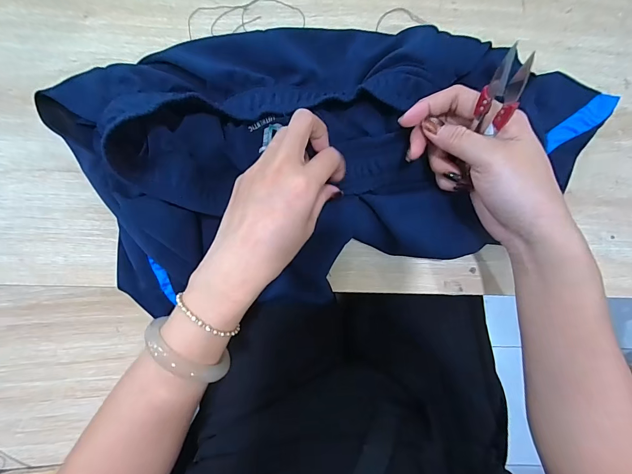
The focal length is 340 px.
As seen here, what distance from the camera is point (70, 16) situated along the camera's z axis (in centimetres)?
32.2

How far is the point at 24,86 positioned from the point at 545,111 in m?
0.48

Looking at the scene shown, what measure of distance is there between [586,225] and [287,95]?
0.32 m

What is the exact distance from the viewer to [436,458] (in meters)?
0.30

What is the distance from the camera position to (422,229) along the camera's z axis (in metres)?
0.31

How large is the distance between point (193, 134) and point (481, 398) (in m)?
0.41

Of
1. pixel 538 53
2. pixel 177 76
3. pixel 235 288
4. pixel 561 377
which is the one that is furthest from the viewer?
pixel 538 53

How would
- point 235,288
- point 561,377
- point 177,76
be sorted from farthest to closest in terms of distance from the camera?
point 177,76
point 561,377
point 235,288

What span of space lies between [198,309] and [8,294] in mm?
289

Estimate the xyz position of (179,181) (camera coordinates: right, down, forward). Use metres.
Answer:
(-0.112, -0.045, 0.282)

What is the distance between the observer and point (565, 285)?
9.71 inches

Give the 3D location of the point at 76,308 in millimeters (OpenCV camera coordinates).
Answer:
(-263, 78, 371)

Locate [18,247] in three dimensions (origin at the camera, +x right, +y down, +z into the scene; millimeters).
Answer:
(-290, 11, 328)

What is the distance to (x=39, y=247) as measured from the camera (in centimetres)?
33.0

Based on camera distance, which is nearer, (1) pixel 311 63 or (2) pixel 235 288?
(2) pixel 235 288

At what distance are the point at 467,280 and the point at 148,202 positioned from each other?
30.7cm

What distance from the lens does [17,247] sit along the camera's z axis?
1.076 feet

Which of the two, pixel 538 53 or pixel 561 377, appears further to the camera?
pixel 538 53

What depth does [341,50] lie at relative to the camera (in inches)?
12.81

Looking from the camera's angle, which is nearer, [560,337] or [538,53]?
[560,337]

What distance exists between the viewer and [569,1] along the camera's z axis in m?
0.34

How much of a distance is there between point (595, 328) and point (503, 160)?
140mm

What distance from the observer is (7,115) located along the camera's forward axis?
32.1cm
